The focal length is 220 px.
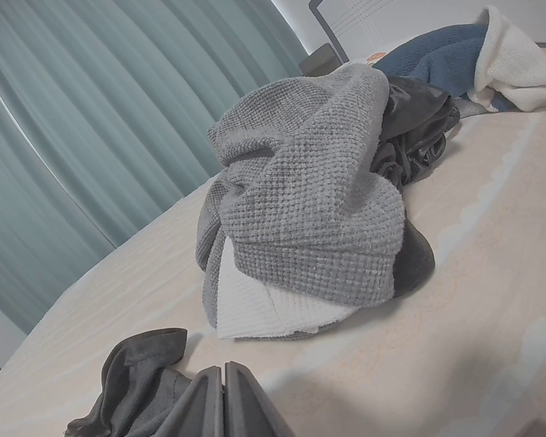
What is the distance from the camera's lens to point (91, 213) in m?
1.136

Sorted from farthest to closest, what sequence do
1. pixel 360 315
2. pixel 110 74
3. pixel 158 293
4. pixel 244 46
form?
pixel 244 46, pixel 110 74, pixel 158 293, pixel 360 315

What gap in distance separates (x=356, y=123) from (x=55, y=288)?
2081mm

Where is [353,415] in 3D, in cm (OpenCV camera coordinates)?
(4.0, 8.1, 7.6)

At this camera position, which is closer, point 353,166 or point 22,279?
point 353,166

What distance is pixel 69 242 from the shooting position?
1128 mm

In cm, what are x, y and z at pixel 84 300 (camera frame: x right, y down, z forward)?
(-52.5, 22.4, 46.3)

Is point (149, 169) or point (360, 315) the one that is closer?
point (360, 315)

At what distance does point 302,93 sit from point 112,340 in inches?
13.49

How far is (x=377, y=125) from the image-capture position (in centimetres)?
13.6

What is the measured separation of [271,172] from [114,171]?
139.9cm

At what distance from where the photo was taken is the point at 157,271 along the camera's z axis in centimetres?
34.2

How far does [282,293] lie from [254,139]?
93mm

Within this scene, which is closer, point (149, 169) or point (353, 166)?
point (353, 166)

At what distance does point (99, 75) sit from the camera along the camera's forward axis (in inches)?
36.95

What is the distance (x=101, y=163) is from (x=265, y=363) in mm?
1452

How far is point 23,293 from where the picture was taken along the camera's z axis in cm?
107.1

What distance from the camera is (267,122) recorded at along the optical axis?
0.174 m

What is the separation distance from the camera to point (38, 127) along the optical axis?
0.875 metres

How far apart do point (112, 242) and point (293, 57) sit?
1.650 metres

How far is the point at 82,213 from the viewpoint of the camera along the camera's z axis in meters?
1.115

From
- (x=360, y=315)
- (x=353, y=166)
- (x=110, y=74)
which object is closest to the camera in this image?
(x=353, y=166)

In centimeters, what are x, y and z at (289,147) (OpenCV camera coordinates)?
(0.8, -3.3, 10.7)
